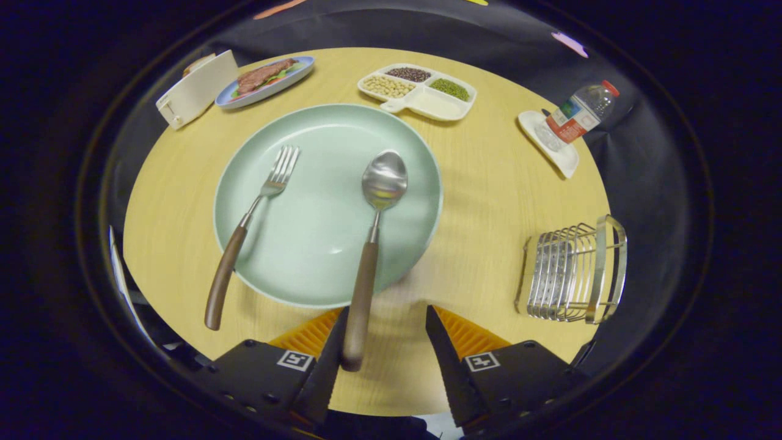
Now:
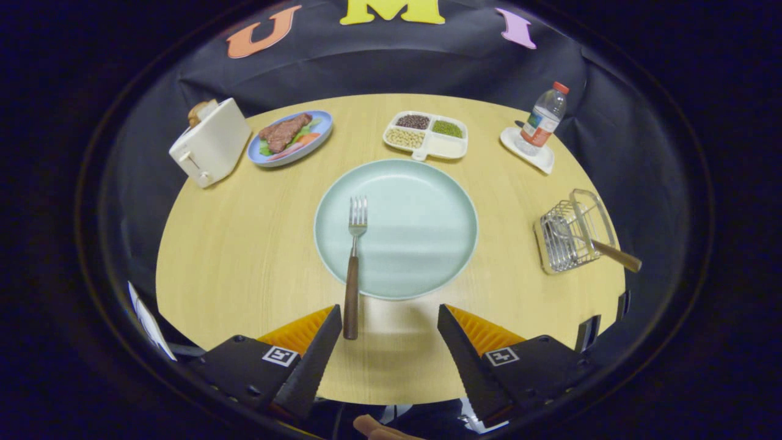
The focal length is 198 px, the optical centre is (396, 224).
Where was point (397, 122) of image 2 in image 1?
[388, 71]
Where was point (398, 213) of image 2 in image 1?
[328, 176]
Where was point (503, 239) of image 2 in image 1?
[475, 247]
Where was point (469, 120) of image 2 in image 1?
[484, 88]
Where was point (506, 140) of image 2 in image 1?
[525, 123]
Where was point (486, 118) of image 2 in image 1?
[506, 94]
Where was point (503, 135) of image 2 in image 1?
[522, 116]
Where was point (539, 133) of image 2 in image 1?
[570, 125]
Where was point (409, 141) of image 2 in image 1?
[390, 90]
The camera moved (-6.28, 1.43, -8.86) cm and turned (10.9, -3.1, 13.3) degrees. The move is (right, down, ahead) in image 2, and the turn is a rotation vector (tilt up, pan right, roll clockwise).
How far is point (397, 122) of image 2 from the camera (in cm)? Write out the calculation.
Match in image 1: (388, 71)
Lens distortion: too large to triangulate
Depth by eye ≈ 37.1 cm
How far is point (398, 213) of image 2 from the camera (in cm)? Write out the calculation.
Match in image 1: (328, 176)
Lens distortion: too large to triangulate
Depth by eye ≈ 26.9 cm
